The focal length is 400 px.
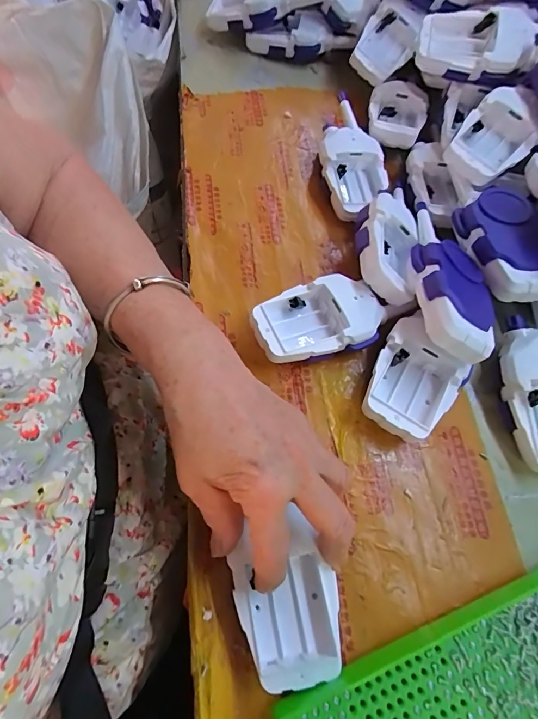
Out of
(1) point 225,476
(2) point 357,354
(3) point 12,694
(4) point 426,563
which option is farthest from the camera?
(2) point 357,354

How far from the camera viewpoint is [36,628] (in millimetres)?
159

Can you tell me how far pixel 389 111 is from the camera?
0.45m

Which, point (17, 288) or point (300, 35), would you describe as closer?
point (17, 288)

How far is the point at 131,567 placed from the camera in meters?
0.26

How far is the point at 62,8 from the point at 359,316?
1.500 feet

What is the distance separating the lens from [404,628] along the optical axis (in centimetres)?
27.4

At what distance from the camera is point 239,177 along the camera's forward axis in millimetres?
418

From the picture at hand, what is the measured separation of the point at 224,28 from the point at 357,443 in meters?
0.53

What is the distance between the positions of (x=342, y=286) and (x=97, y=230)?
0.20 meters

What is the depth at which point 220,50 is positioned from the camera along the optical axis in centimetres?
51.2

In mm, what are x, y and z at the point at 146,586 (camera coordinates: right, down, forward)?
(-83, 152, 271)

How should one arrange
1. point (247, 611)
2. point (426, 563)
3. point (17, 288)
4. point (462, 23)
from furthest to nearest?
point (462, 23), point (426, 563), point (247, 611), point (17, 288)

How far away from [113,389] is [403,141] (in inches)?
15.27

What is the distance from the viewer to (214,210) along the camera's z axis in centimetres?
39.9

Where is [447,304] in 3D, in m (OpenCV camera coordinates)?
(0.127, -0.040, 0.299)

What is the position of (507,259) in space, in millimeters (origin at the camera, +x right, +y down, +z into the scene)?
(189, -80, 335)

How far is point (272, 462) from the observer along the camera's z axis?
0.678 feet

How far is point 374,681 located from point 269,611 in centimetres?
7.0

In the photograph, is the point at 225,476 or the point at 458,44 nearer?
the point at 225,476

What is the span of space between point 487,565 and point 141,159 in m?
0.50

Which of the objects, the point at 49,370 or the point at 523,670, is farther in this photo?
the point at 523,670

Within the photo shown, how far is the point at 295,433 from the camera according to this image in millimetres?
229
